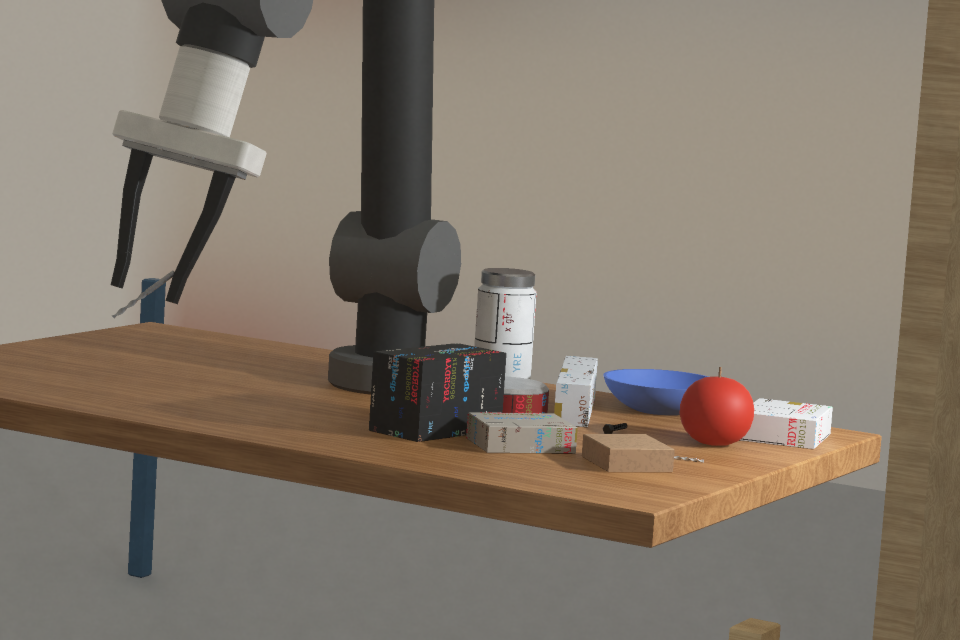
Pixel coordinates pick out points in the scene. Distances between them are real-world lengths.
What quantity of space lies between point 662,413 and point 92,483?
4174 mm

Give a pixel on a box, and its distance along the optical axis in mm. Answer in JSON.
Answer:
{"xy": [789, 424], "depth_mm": 2618}

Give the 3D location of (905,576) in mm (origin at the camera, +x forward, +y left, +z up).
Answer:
(4450, -709, -428)

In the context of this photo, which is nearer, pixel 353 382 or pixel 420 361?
pixel 420 361

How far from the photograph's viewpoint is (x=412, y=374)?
8.249 ft

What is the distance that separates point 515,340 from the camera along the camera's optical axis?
9.018ft

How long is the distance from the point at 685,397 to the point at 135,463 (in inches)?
131.26

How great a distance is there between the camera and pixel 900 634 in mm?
4463

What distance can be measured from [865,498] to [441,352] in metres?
4.778

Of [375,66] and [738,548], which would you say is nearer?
[375,66]

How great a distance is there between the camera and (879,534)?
265.84 inches

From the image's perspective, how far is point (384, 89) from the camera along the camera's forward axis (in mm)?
2724

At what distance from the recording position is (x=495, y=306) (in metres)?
2.744

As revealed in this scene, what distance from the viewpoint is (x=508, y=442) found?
2488 mm

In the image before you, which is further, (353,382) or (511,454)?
(353,382)

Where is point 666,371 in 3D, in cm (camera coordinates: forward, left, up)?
(283.4, -19.8, -5.5)

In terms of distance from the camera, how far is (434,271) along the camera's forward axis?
2.767 m

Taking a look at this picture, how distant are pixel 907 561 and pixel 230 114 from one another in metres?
2.339
